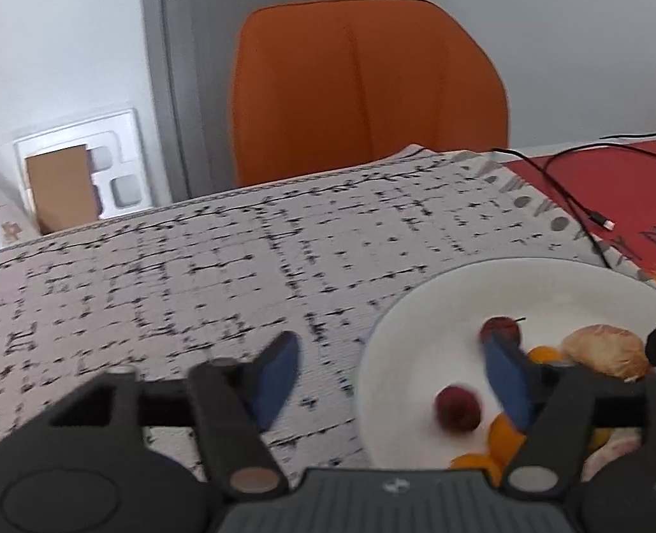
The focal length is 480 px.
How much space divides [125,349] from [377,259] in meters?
0.188

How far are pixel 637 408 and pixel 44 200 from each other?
1.722 metres

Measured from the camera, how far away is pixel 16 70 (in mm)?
1226

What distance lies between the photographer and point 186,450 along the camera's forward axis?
8.83 inches

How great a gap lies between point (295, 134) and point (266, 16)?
0.614 ft

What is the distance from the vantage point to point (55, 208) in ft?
4.740

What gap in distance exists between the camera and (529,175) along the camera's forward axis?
1.445 ft

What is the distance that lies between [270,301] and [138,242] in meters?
0.153

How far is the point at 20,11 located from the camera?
112.9 centimetres

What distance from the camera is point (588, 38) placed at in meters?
0.804

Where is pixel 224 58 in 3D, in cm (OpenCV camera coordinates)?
(-36.4, -68.1, 145.9)

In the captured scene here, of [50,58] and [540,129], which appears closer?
[540,129]

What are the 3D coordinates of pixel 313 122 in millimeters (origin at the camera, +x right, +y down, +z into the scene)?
(-24, -206, 663)

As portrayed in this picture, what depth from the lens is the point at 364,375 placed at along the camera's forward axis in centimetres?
21.4

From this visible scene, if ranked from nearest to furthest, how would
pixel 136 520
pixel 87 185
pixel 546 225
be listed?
pixel 136 520
pixel 546 225
pixel 87 185

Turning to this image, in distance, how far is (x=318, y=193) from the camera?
1.440 feet

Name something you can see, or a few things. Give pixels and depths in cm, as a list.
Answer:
- white plate (400, 358): 23.4 cm

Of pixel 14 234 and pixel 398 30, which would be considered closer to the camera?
pixel 398 30
